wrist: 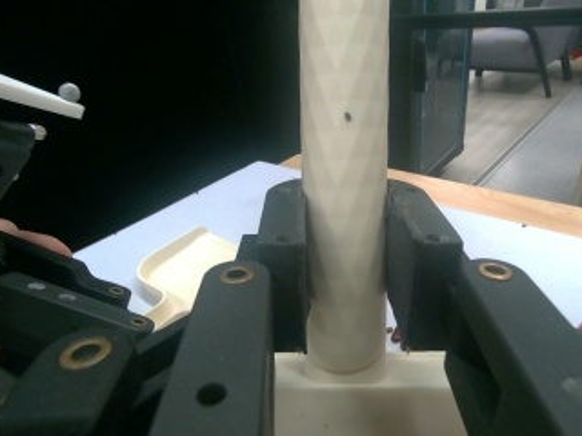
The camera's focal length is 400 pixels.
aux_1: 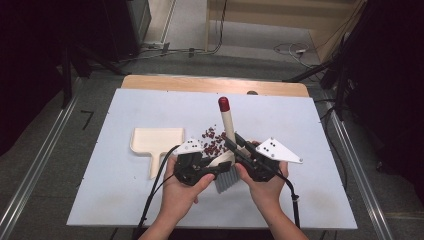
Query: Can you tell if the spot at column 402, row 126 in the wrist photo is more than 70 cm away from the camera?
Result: yes
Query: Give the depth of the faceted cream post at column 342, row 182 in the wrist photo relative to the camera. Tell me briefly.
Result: About 8.8 cm from the camera.
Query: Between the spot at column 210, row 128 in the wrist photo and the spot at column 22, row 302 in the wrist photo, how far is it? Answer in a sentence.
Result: The distance is about 89.1 cm.
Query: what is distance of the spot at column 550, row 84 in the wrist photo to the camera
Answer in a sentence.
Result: I'd say 307.9 cm.
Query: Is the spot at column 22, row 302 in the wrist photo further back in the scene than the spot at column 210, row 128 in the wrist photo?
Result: no
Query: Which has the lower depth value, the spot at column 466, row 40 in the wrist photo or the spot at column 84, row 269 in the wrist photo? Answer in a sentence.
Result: The spot at column 84, row 269 in the wrist photo is nearer.
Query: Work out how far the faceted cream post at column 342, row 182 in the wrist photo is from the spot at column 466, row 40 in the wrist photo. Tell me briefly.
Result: About 199.0 cm, straight-line.
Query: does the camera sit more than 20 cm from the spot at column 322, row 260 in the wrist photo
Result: no
